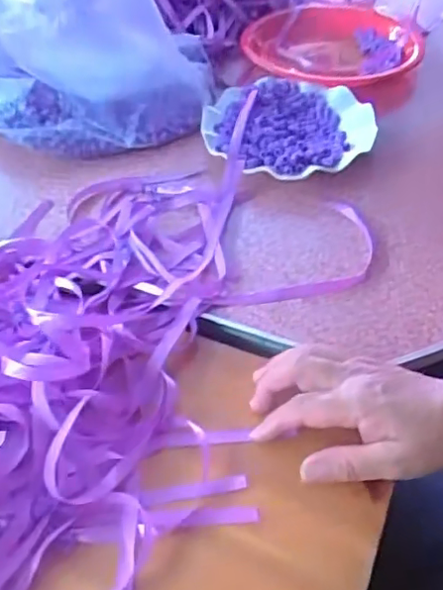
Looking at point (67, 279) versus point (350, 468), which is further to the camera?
point (67, 279)

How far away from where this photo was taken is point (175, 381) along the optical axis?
409 mm

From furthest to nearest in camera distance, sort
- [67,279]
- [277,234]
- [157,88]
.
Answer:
[157,88]
[277,234]
[67,279]

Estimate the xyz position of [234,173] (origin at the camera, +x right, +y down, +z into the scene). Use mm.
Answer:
(13, -120, 554)

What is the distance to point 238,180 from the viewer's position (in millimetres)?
552

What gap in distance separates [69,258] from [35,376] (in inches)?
6.46

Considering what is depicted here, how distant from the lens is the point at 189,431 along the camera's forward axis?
1.277 feet

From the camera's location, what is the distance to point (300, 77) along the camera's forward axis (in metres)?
0.676

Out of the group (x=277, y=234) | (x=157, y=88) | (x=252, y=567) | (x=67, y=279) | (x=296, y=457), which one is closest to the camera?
(x=252, y=567)

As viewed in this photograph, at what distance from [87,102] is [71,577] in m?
0.458

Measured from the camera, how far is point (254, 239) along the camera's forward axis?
517mm

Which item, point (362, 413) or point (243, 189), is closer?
point (362, 413)

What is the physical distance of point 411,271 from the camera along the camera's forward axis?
484 mm

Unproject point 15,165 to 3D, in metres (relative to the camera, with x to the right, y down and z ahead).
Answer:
(-0.219, -0.138, 0.605)

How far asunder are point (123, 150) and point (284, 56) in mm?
292

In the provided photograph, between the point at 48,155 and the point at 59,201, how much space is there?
0.206 feet

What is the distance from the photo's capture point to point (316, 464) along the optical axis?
353 mm

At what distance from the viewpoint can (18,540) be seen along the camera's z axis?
1.106ft

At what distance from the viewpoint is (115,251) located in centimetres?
49.8

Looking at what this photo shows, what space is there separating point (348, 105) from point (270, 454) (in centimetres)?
43.6

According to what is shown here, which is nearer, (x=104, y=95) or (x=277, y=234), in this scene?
(x=277, y=234)

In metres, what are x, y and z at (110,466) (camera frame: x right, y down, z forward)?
(-0.070, 0.109, 0.360)

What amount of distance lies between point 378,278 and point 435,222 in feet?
0.338
